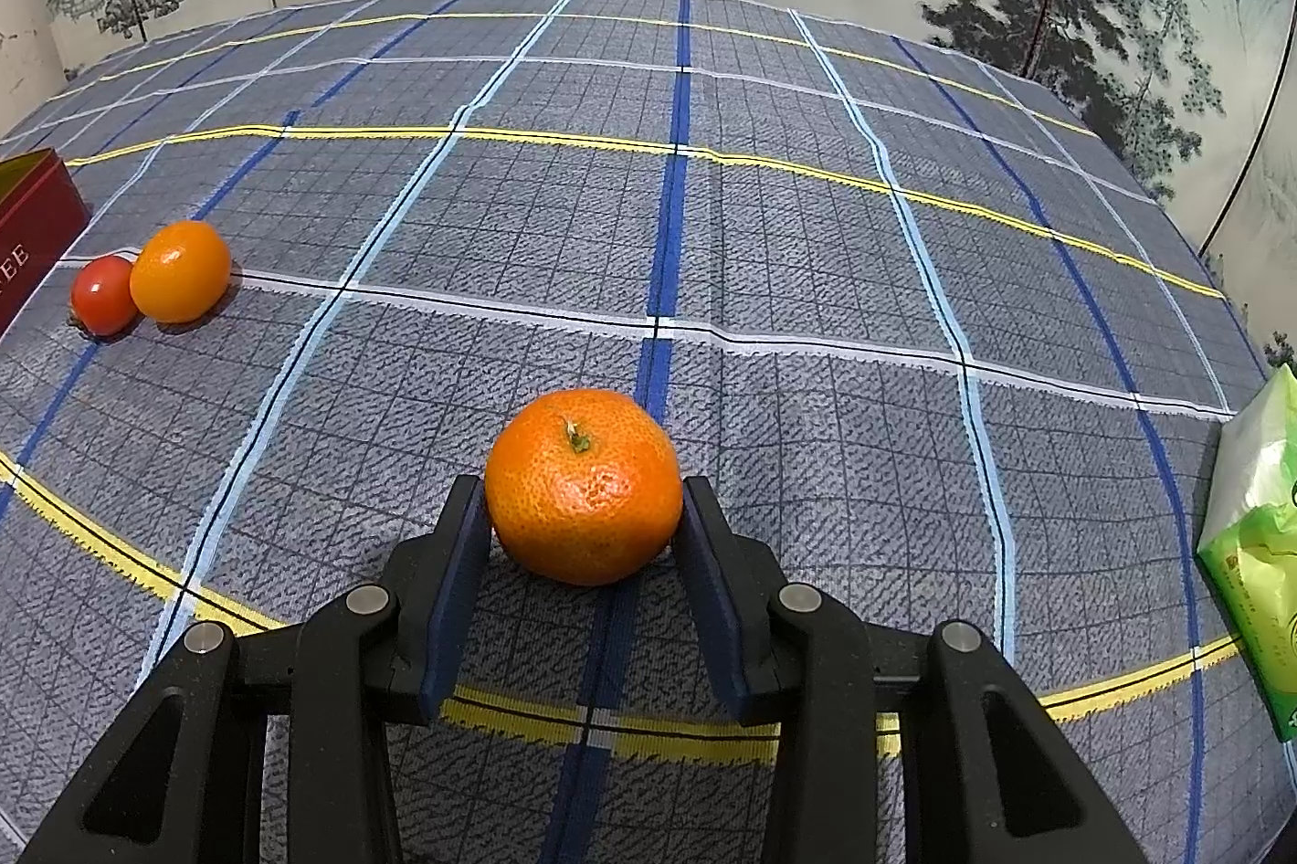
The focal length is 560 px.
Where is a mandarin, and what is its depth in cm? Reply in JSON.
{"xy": [583, 486], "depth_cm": 9.6}
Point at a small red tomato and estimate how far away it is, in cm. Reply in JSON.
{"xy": [101, 304], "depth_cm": 14.8}
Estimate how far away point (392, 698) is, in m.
0.061
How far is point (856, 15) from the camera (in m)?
0.625
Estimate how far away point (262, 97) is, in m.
0.302
